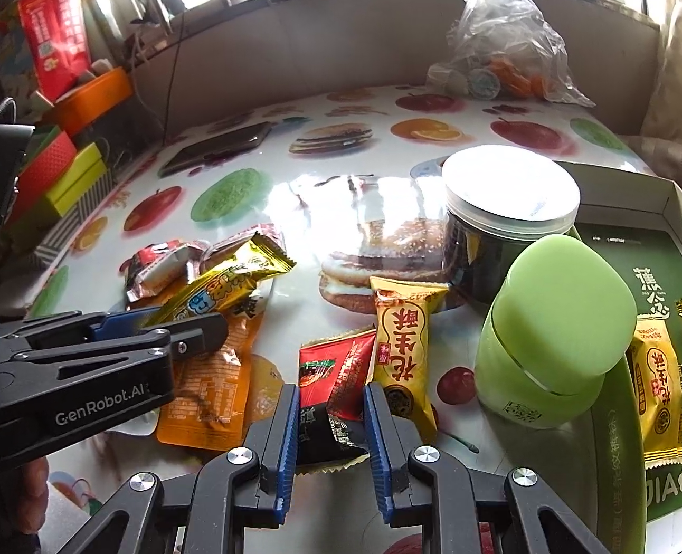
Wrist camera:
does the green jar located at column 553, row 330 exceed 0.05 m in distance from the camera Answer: Yes.
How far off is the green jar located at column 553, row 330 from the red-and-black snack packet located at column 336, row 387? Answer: Approx. 0.075 m.
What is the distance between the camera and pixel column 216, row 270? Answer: Approx. 0.175 m.
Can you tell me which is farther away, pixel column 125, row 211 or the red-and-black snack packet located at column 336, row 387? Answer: Pixel column 125, row 211.
